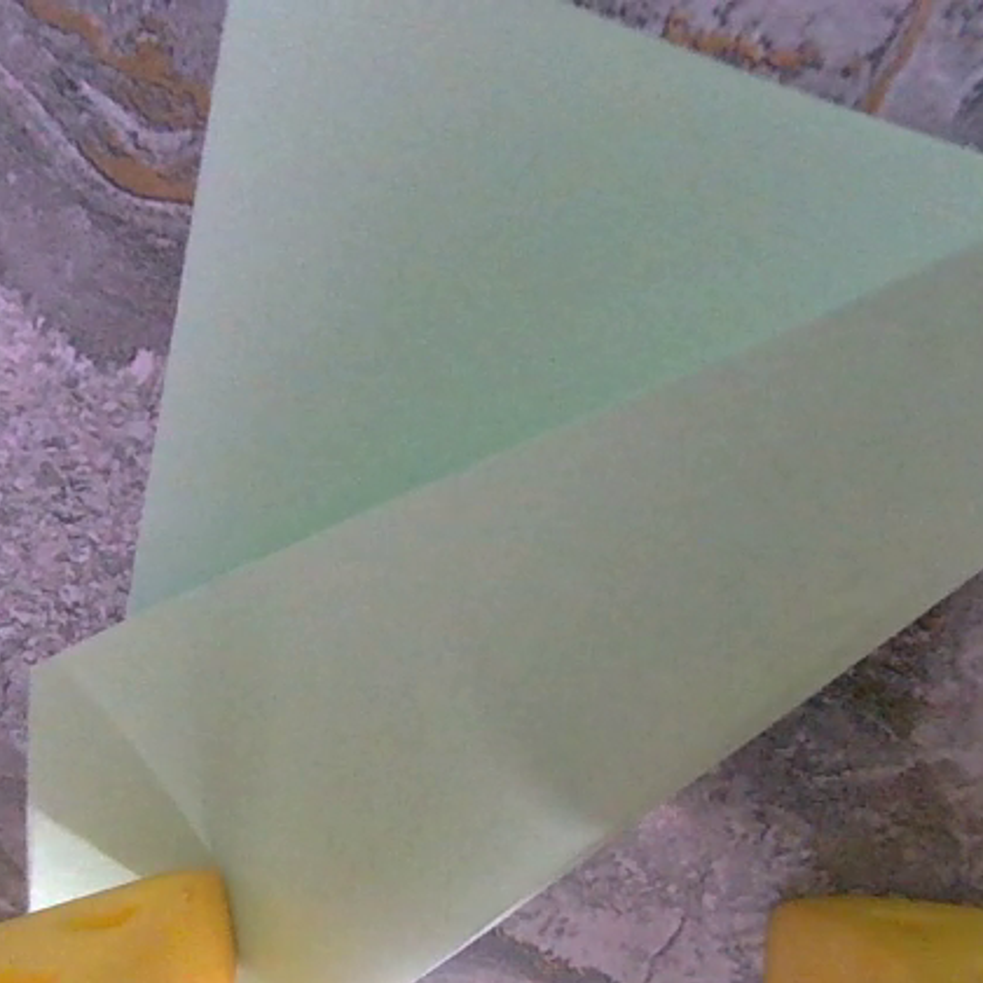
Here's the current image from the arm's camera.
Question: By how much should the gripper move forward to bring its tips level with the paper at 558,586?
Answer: 0.5 centimetres.

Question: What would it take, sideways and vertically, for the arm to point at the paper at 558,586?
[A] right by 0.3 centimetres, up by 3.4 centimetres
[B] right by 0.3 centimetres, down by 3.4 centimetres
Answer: A

